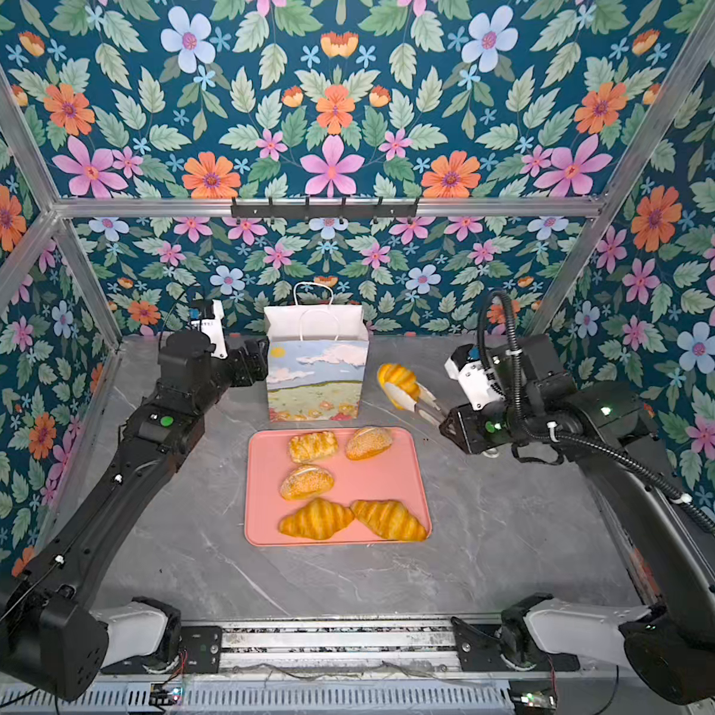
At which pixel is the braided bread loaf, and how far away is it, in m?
(304, 448), 0.963 m
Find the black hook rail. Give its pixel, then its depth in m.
(307, 209), 0.922 m
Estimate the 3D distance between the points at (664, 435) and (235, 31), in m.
1.06
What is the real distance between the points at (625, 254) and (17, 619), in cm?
118.6
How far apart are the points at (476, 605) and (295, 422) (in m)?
0.52
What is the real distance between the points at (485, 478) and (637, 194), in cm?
65.5
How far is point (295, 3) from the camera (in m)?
0.69
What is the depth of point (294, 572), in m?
0.84
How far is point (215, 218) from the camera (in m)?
0.98
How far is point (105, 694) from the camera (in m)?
0.72
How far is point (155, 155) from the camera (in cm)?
87.6
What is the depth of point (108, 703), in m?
0.72
